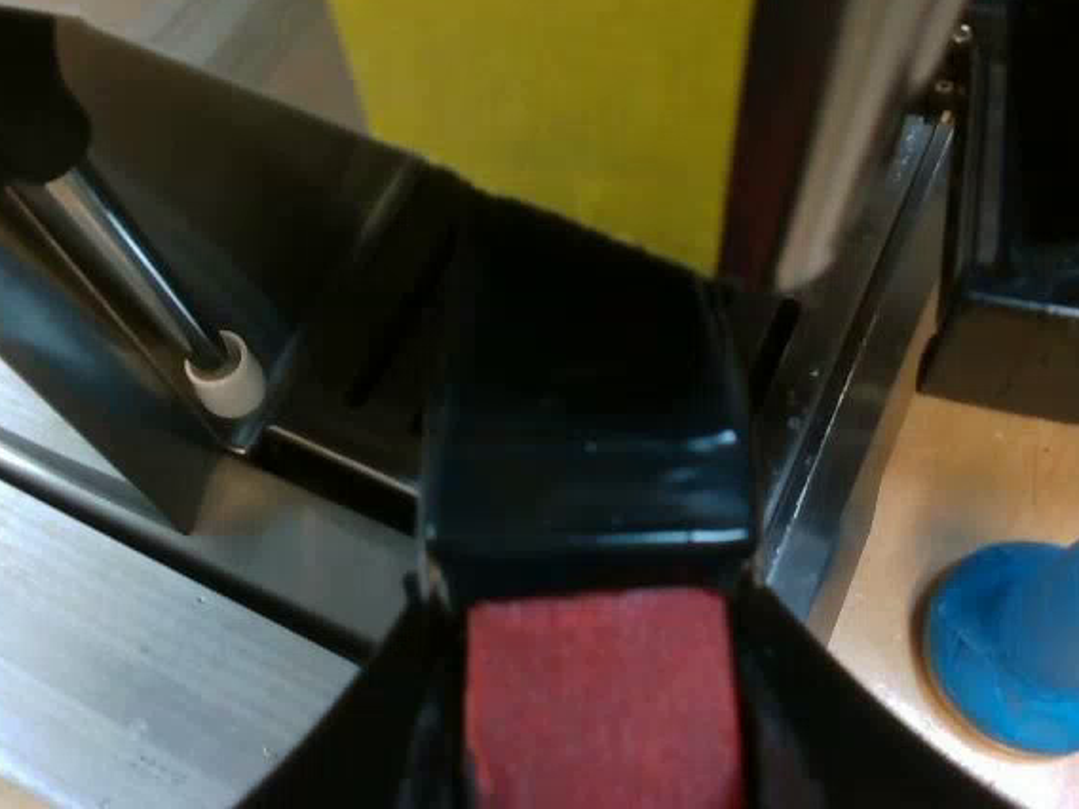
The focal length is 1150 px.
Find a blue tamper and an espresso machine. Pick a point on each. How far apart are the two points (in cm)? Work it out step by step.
Blue tamper: at (1032, 623), depth ~ 25.3 cm
Espresso machine: at (297, 386), depth ~ 26.0 cm
Offset in the image plane ~ 17.0 cm
Depth offset = 26.0 - 25.3 = 0.7 cm
Total distance = sqrt(offset in the image plane**2 + depth offset**2) = sqrt(17.0**2 + 0.7**2) = 17.0 cm
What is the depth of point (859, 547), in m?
0.293
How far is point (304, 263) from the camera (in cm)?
25.8
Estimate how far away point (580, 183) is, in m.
0.067
